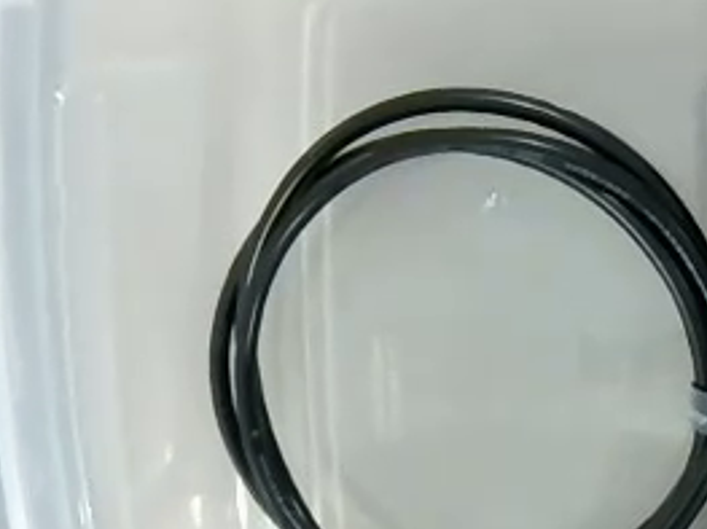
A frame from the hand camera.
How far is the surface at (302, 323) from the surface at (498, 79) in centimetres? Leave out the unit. 9.5
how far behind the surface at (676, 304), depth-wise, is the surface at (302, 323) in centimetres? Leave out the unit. 4.6
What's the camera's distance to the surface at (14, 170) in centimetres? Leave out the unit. 22.7
